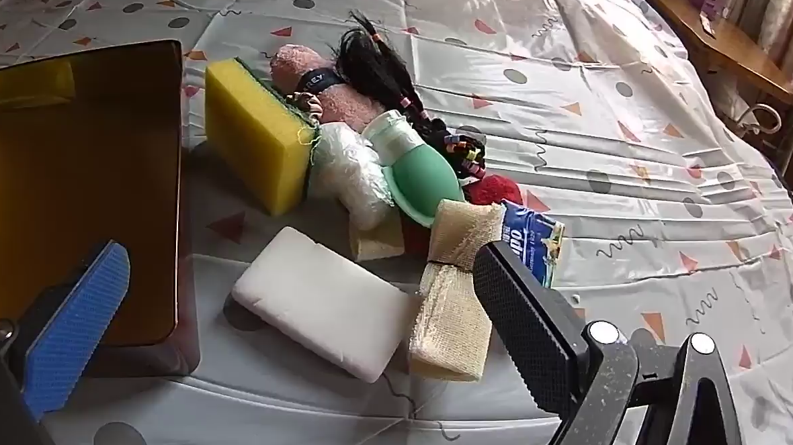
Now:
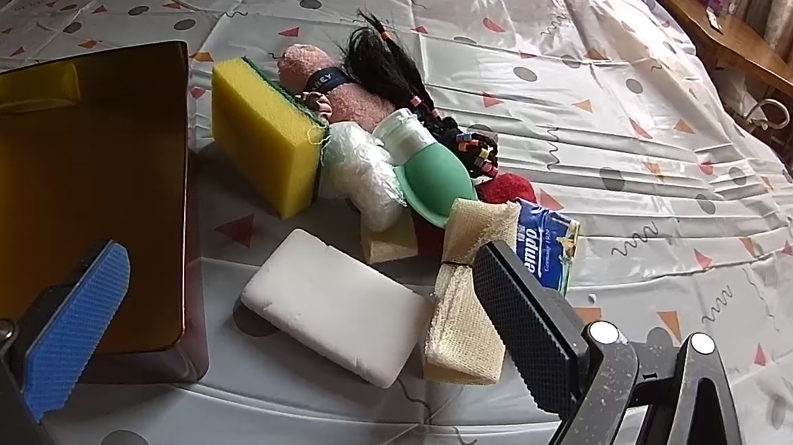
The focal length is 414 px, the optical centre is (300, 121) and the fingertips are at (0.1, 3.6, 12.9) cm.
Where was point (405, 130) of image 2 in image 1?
[394, 131]
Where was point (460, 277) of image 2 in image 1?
[445, 276]
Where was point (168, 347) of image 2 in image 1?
[160, 341]
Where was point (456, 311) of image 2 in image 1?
[440, 309]
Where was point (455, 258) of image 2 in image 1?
[441, 258]
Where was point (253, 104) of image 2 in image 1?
[245, 104]
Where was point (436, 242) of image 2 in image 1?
[422, 242]
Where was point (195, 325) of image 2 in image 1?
[187, 320]
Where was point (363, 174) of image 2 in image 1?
[352, 175]
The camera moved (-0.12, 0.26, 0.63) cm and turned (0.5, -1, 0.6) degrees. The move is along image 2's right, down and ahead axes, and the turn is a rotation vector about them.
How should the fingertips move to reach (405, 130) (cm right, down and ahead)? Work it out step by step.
In image 1: (394, 131)
Lens distortion: small
Corrected for the turn = (394, 131) rotated by (-0.5, 1, -0.6) degrees = (402, 134)
Parallax in y = 134 − 130 = 4 px, too small to triangulate
Depth by eye ≈ 27.6 cm
Right of the camera ≈ 7.2 cm
Down from the camera ≈ 0.6 cm
From the fingertips = (right, down, depth) − fingertips = (7.2, 0.6, 27.6) − (0.1, 3.6, 12.9) = (7.1, -3.0, 14.7) cm
Between the fingers? no
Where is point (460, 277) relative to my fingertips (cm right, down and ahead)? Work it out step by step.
In image 1: (445, 276)
Lens distortion: too large to triangulate
Depth by eye ≈ 20.1 cm
Right of the camera ≈ 8.7 cm
Down from the camera ≈ 8.5 cm
From the fingertips = (right, down, depth) − fingertips = (8.7, 8.5, 20.1) − (0.1, 3.6, 12.9) = (8.6, 4.9, 7.2) cm
Between the fingers? no
